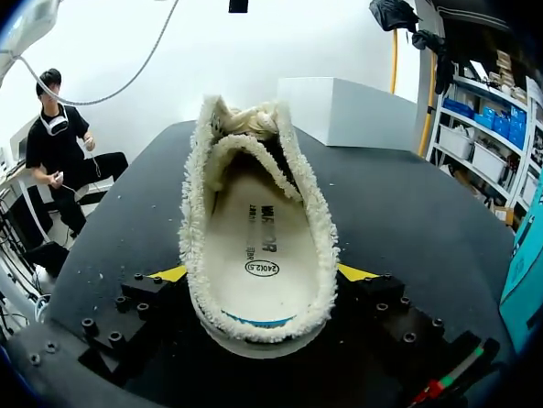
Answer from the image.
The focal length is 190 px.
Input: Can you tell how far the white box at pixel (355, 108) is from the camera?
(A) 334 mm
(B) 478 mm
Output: (A) 334 mm
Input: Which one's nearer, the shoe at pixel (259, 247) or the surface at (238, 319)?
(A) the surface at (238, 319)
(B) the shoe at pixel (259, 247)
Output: (A) the surface at (238, 319)
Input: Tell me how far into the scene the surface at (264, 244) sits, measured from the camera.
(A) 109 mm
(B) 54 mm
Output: (A) 109 mm
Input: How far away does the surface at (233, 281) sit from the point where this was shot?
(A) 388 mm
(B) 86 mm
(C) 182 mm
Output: (B) 86 mm
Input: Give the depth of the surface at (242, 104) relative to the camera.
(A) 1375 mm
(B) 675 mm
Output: (A) 1375 mm
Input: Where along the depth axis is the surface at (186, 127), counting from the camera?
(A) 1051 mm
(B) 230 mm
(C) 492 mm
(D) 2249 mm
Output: (C) 492 mm
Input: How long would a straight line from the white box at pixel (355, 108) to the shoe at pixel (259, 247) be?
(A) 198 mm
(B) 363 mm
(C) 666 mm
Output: (B) 363 mm
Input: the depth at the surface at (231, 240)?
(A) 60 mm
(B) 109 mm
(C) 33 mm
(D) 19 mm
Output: (B) 109 mm
